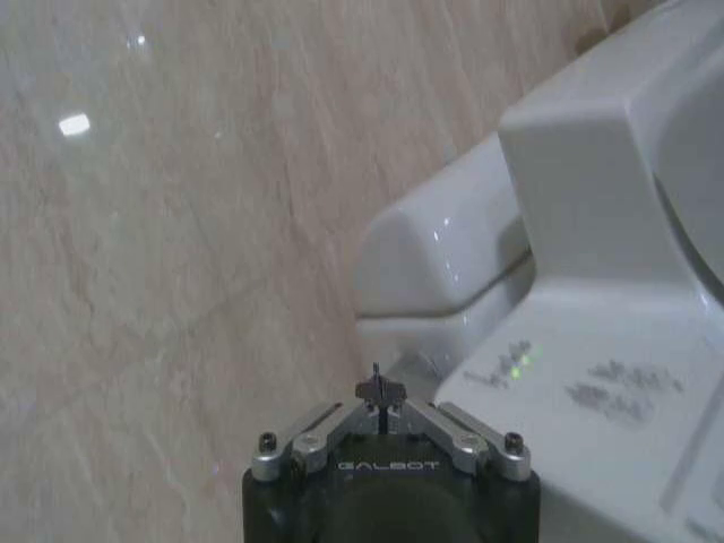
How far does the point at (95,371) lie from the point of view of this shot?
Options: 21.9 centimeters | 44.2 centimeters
44.2 centimeters
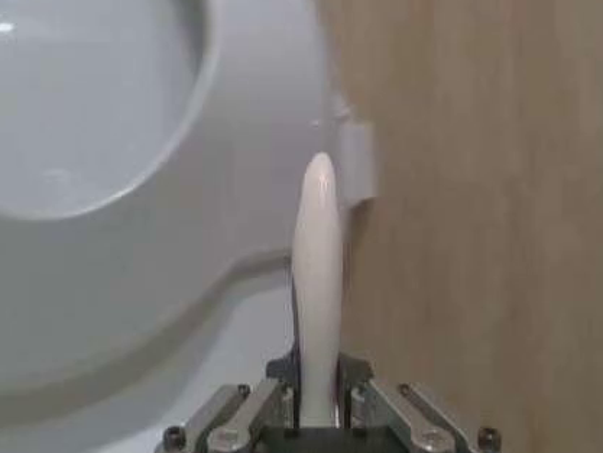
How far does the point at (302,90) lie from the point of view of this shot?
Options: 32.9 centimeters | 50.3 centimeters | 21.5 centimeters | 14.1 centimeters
32.9 centimeters
